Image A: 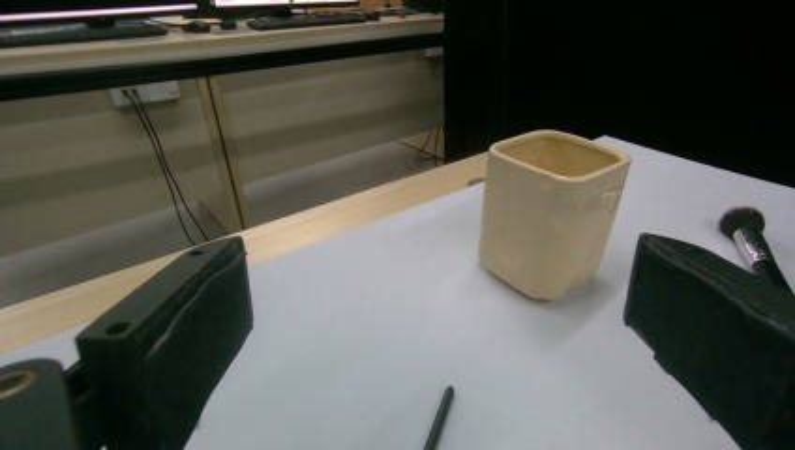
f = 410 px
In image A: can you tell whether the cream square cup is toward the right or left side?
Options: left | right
right
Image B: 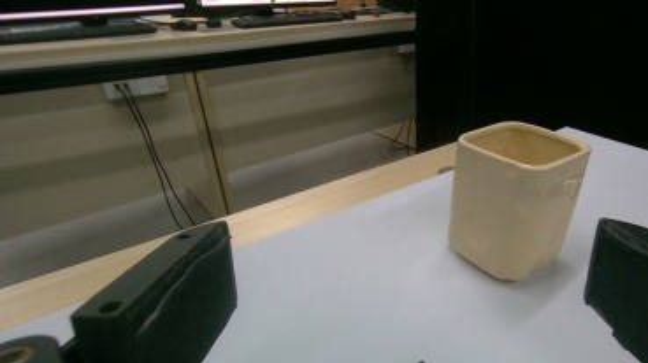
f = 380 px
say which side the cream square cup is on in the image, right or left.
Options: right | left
right
